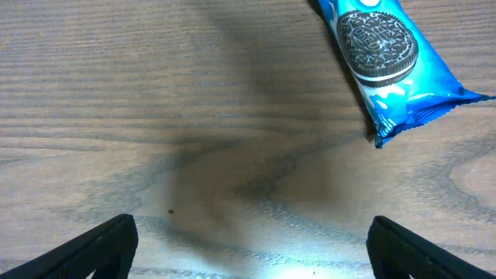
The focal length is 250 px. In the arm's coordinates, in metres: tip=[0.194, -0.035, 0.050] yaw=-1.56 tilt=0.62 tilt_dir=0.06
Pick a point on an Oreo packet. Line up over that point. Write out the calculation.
Oreo packet: pixel (412, 90)
Going straight down, the gripper lands at: (252, 210)
Error right in the image ≈ 0.082 m
Error up in the image ≈ 0.065 m
Image right, in the arm's axes = (cos(yaw), sin(yaw)) = (cos(-1.56), sin(-1.56)) = (0.011, -1.000)
Image up, in the arm's axes = (-sin(yaw), cos(yaw)) = (1.000, 0.011)
Move = error right · image right + error up · image up = 0.082 · (0.011, -1.000) + 0.065 · (1.000, 0.011) = (0.066, -0.081) m
New position = tip + move = (0.194, -0.035) + (0.066, -0.081) = (0.260, -0.116) m
Length of the move = √(0.066² + (-0.081)²) = 0.104 m
Lined up before moving (within 0.02 m)? 0.104 ≥ 0.02, so no
